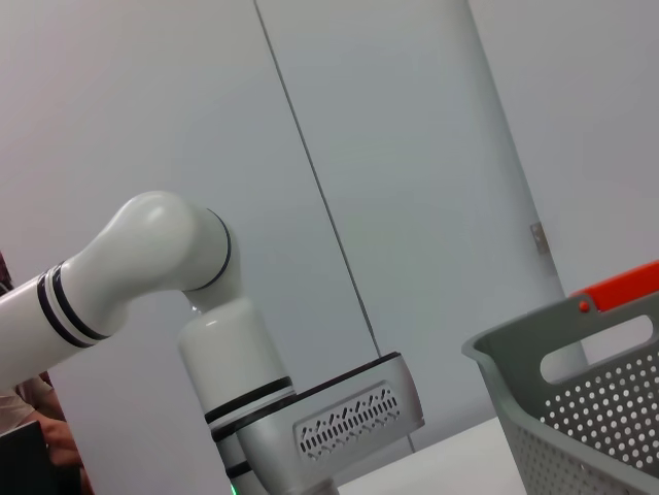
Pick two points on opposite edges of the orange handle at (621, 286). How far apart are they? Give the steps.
True size ≈ 2.4 cm
Edge pixels: (617, 275), (627, 302)
Apparent size = sqrt((627 - 617)^2 + (302 - 275)^2) = 29 px
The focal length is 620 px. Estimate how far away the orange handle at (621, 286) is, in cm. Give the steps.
Distance = focal length * true size / apparent size = 620 * 2.4 / 29 = 51.3 cm
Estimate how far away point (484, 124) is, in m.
0.834
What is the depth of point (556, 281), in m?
0.863
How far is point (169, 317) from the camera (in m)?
0.793
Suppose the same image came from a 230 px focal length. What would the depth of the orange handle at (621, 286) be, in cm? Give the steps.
Distance = focal length * true size / apparent size = 230 * 2.4 / 29 = 19.0 cm
